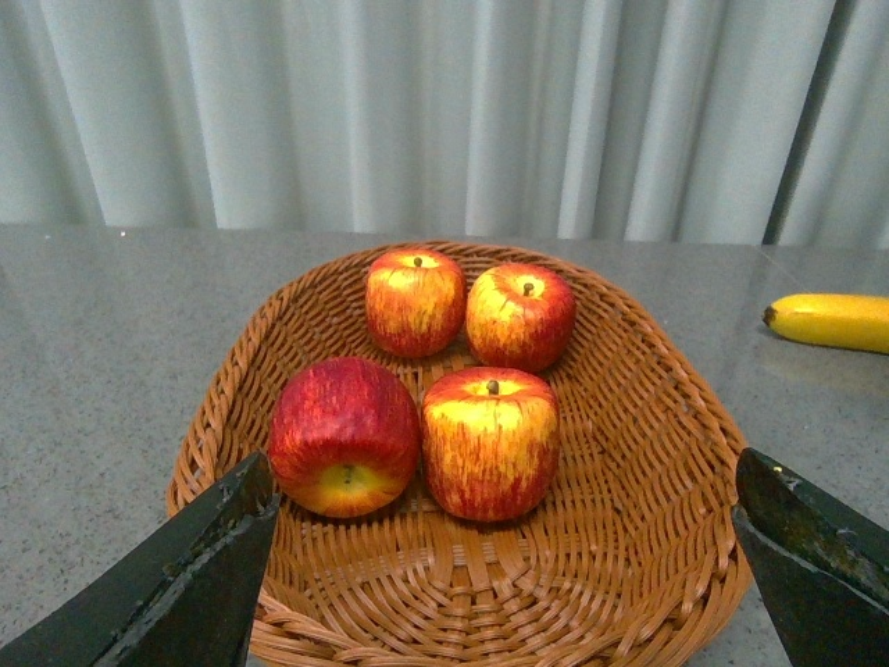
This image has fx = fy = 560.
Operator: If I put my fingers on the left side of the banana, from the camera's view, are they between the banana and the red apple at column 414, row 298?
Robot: yes
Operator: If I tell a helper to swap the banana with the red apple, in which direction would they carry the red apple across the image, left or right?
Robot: right
